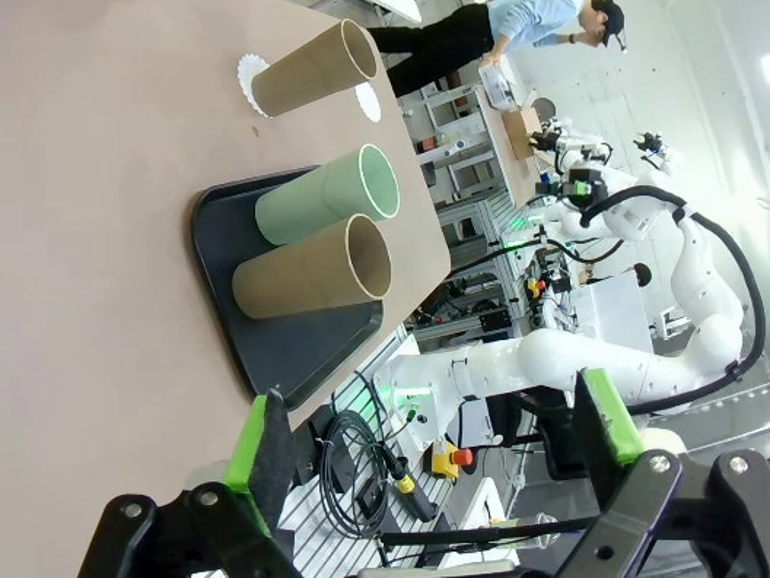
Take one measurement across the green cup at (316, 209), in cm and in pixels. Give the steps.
Real span ≈ 17.3 cm
Edges: (263, 234), (393, 174)
Apparent span = √((393 - 263)² + (234 - 174)²) = 143 px
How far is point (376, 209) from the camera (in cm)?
56.5
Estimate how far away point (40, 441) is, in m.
0.313
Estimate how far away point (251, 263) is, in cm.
55.5
